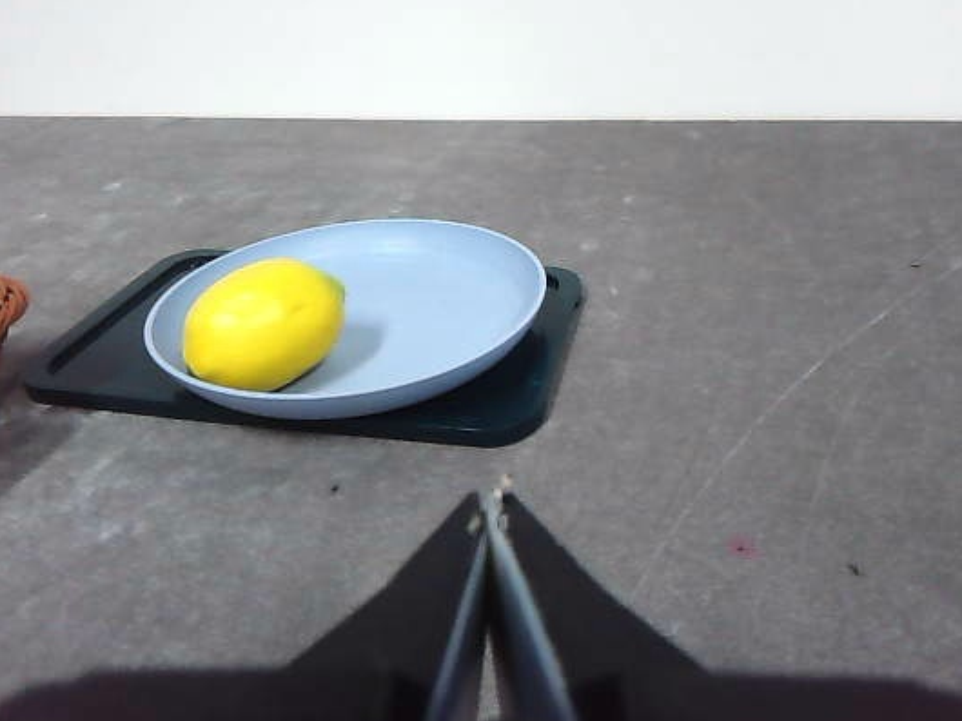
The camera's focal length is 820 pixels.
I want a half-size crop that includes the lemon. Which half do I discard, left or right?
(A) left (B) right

(B)

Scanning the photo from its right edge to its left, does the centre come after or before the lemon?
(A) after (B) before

(B)

